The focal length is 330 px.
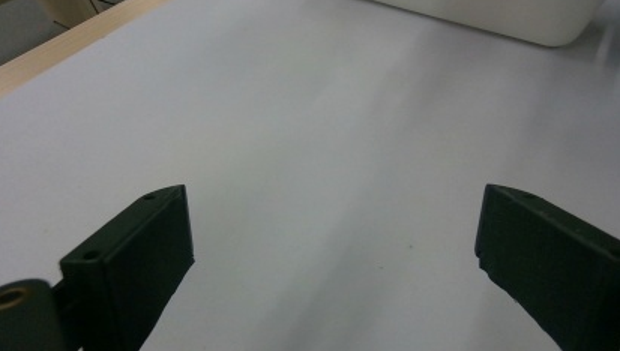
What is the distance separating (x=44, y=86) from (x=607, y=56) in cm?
48.9

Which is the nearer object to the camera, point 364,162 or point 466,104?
point 364,162

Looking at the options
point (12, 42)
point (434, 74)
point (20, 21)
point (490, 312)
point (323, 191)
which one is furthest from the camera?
point (20, 21)

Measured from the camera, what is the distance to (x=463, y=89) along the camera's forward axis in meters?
0.261

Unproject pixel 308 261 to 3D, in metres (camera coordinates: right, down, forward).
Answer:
(-0.001, 0.048, 0.183)

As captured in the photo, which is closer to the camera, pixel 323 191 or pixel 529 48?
pixel 323 191

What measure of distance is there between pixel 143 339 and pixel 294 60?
0.877ft

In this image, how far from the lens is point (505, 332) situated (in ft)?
0.516

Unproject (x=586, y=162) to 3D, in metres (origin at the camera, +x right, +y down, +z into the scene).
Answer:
(0.180, -0.008, 0.212)

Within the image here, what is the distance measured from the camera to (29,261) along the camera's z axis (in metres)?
0.188

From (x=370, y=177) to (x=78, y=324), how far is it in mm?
177

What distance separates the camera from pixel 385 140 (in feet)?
0.769

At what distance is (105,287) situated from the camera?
6.1 centimetres

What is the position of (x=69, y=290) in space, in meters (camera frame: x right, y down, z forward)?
(-0.045, 0.022, 0.061)

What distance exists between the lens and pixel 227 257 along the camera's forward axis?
0.611ft

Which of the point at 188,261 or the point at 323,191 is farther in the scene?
the point at 323,191

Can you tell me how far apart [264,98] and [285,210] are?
0.359ft

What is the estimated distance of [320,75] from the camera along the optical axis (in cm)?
28.1

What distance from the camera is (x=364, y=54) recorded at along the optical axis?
0.296m

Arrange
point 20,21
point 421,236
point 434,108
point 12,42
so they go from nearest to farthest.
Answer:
point 421,236, point 434,108, point 12,42, point 20,21

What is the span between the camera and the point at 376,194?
207 millimetres

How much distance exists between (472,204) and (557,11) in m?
0.180

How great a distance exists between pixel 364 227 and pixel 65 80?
29.9 centimetres
